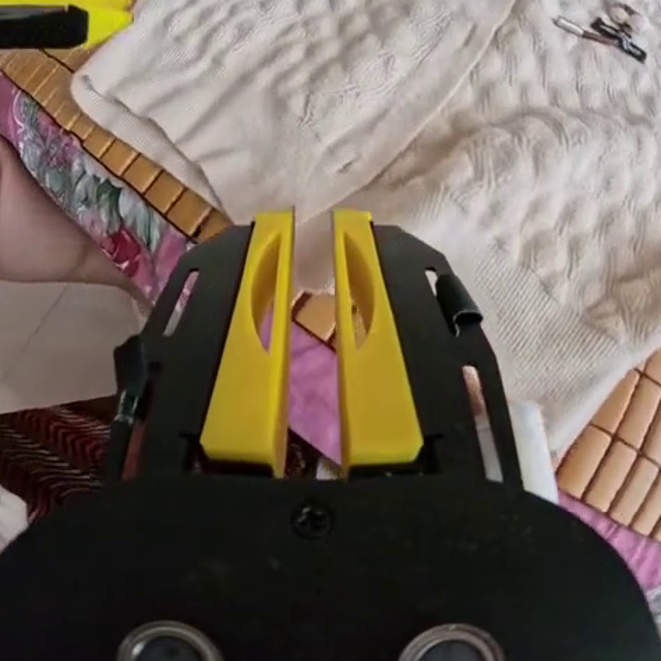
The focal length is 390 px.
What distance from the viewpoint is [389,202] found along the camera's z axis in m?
0.221

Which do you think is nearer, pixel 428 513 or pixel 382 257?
pixel 428 513

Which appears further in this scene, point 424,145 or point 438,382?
point 424,145

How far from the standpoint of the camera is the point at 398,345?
0.265 ft

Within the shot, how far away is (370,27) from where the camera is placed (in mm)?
227

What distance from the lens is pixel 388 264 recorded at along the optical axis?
95mm

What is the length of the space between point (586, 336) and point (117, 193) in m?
0.341

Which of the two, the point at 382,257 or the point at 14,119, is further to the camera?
the point at 14,119

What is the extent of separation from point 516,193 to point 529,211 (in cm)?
1.4

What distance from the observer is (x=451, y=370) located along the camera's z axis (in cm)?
7.7

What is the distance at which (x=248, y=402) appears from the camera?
0.072m

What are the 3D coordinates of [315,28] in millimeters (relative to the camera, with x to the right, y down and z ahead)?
(-10, -222, 233)

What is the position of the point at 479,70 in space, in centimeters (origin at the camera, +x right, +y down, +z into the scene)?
(11.0, -17.6, 22.4)

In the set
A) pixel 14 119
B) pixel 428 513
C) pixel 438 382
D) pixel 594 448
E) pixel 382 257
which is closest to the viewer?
pixel 428 513

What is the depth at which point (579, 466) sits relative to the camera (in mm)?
219

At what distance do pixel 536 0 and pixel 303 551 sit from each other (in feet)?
1.270

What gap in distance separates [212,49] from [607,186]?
31.4cm

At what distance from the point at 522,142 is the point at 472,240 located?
0.079 m

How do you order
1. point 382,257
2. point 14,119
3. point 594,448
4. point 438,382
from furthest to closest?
1. point 14,119
2. point 594,448
3. point 382,257
4. point 438,382

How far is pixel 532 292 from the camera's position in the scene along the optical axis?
22.4cm

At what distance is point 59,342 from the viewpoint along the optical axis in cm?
89.6

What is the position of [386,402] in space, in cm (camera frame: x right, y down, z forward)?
(1.0, 1.3, 7.3)

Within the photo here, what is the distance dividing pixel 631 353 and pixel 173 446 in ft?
0.860
